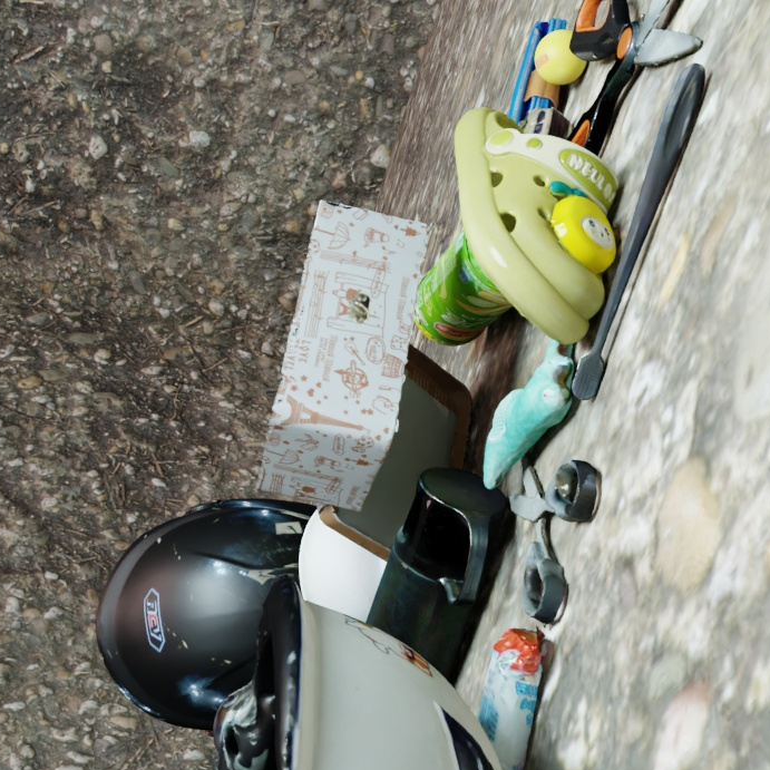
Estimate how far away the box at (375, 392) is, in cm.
74.4
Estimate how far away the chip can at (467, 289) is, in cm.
78.9
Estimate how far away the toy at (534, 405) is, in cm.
62.1
